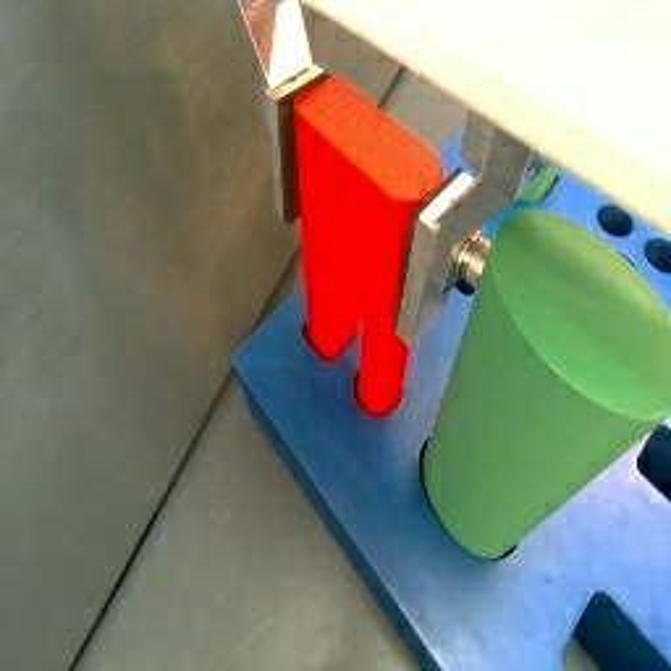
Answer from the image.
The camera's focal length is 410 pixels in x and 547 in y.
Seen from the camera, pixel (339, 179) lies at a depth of 5.0 in.
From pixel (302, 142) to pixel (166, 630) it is 7.2 in.
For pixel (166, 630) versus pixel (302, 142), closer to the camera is pixel (302, 142).
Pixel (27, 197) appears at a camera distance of 7.4 in.
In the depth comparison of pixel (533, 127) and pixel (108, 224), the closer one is pixel (533, 127).
